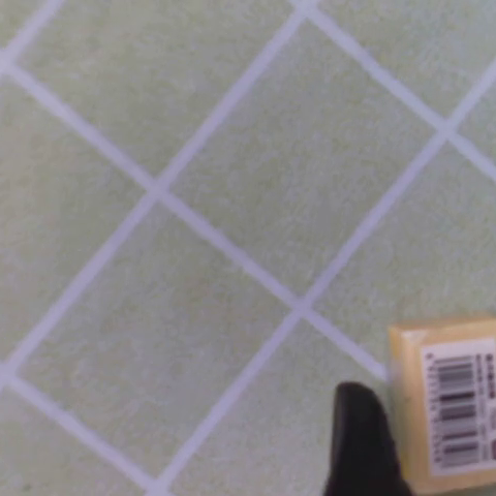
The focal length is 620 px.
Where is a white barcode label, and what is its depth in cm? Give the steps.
Location: (461, 372)
Opposite edges: (459, 342), (468, 471)
Span in pixels = sqrt((468 - 459)^2 + (471 - 342)^2) = 129 px
Real span ≈ 2.6 cm
Distance = focal length * real span / span in pixels = 620 * 2.6 / 129 = 12.5 cm
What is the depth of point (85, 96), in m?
0.132
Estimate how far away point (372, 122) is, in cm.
13.8
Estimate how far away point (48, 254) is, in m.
0.133
